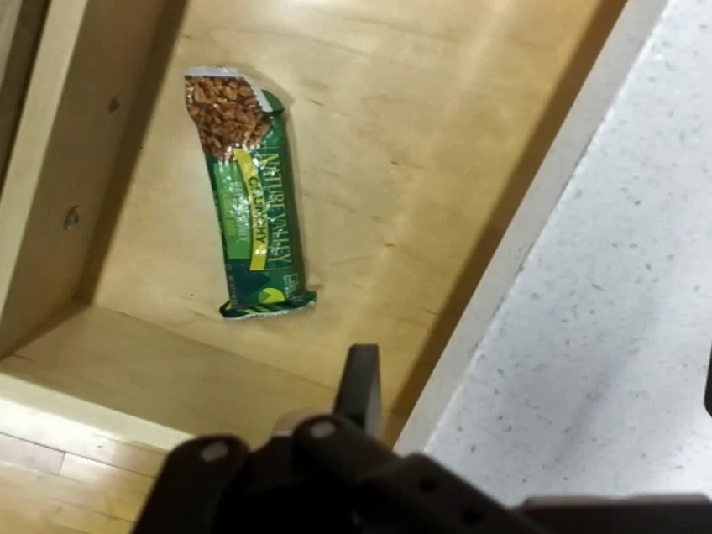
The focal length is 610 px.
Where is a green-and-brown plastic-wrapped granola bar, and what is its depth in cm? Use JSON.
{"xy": [235, 112], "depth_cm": 31.5}
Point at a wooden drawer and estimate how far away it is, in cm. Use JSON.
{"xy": [429, 86], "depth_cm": 33.5}
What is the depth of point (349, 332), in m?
0.38
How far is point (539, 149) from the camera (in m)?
0.35
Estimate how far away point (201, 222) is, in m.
0.35
